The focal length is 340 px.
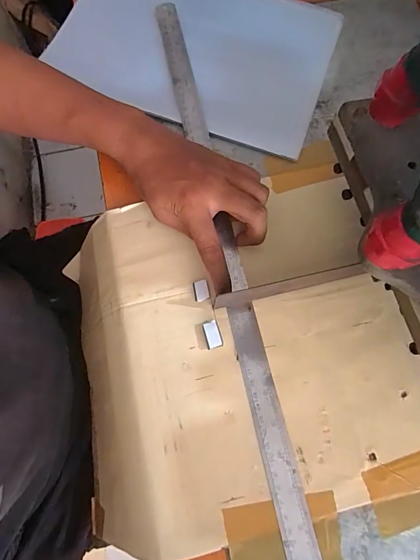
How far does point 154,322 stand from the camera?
1.048 ft

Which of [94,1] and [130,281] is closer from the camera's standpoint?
[130,281]

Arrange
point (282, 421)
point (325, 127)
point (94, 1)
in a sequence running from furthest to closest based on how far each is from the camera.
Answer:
point (94, 1) → point (325, 127) → point (282, 421)

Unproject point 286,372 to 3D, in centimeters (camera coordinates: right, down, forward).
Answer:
(6.8, 8.2, 31.0)

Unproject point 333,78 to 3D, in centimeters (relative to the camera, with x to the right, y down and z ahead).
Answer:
(15.4, -25.2, 41.3)

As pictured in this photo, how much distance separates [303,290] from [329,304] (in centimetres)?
2.8

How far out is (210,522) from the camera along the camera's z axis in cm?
27.8

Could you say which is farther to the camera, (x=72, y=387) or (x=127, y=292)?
(x=72, y=387)

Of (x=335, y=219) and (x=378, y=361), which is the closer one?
(x=378, y=361)

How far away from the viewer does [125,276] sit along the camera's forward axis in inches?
13.04

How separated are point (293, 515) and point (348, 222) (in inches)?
10.37

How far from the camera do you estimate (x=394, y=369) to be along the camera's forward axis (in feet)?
1.02

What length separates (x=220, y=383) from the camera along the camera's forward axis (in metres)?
0.30

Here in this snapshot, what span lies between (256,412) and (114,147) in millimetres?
270

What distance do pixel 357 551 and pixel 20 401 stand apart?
285mm

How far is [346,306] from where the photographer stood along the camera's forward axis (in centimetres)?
32.6

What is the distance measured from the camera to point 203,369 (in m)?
0.31

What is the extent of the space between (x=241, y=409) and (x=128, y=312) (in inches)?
5.26

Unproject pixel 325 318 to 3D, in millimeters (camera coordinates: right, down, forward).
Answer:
(109, 35, 322)

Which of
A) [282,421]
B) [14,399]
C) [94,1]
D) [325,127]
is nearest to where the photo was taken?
[14,399]

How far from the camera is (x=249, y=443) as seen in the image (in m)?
0.29

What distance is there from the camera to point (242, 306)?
0.32 metres

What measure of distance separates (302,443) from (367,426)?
5.9 cm
